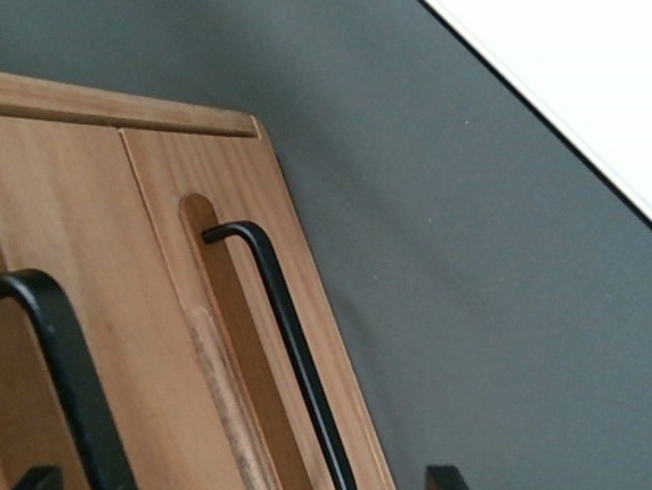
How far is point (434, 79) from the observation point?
15.78 inches

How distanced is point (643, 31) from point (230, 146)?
0.242 metres

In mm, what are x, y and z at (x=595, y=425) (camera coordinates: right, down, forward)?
(169, 114, 397)

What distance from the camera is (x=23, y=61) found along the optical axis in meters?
0.504

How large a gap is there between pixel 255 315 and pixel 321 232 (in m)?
0.120

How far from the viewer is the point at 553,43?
1.215 ft

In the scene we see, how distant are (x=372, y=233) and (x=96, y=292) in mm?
233

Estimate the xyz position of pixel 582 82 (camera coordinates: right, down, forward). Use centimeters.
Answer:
(14.7, -9.3, 36.8)

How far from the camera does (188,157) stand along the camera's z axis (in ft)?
1.097

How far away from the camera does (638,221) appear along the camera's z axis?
0.372m

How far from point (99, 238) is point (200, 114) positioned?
0.469ft

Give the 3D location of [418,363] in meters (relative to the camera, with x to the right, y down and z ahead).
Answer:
(0.064, 0.083, 0.433)

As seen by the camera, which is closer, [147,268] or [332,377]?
[147,268]

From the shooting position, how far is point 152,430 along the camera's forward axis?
0.775ft

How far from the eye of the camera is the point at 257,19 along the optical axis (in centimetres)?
43.6

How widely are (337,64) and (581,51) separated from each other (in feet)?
0.490

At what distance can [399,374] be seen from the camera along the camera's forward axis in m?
0.440

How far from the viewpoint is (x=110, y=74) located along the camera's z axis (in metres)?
0.481

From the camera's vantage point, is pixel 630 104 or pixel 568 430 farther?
pixel 568 430

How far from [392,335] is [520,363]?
8.6 cm

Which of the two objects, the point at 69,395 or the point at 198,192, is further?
the point at 198,192

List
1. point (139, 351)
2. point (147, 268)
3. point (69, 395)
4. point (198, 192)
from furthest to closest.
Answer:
point (198, 192), point (147, 268), point (139, 351), point (69, 395)

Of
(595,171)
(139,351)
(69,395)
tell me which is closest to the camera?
(69,395)
